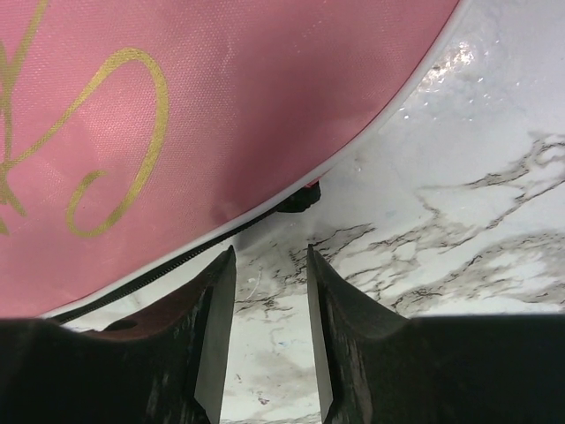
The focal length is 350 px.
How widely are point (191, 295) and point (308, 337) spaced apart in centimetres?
11.1

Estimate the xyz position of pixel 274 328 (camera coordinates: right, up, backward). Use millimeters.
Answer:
(-6, -62, -187)

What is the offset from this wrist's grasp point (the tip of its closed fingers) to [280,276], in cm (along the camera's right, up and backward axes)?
(0.4, -1.0, -1.7)

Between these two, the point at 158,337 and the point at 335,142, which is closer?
the point at 158,337

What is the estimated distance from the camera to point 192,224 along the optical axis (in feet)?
0.460

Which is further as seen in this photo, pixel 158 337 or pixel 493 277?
pixel 493 277

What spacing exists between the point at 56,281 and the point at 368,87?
156 millimetres

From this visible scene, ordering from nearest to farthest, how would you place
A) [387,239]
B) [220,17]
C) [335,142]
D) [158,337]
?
[158,337]
[220,17]
[335,142]
[387,239]

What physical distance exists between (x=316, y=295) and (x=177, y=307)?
0.138ft

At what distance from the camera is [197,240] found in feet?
0.476

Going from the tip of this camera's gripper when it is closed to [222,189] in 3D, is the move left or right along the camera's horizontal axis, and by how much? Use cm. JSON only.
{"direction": "left", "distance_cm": 1.8}

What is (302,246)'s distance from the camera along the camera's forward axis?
0.508 ft

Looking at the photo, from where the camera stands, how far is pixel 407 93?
11.5cm

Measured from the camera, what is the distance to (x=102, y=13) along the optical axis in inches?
3.95

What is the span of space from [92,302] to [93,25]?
0.133 metres

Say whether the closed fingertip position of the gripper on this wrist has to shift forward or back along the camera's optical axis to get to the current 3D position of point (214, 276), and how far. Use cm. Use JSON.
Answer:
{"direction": "back", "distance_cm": 3.7}

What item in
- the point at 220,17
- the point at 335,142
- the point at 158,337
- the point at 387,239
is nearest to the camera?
the point at 158,337

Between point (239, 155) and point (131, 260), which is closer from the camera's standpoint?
point (239, 155)

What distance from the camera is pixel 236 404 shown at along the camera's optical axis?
234 mm

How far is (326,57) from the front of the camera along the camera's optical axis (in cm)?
10.7

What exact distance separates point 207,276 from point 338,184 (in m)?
0.061

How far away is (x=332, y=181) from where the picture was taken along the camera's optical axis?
0.136 meters

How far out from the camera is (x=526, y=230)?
0.471 feet

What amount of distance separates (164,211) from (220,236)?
26 millimetres

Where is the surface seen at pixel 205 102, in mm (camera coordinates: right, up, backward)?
(-26, 36, -114)

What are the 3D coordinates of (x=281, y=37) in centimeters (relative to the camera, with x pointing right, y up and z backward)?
(-0.1, 5.3, -10.4)

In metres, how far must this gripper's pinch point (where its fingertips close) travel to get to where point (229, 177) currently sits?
0.041
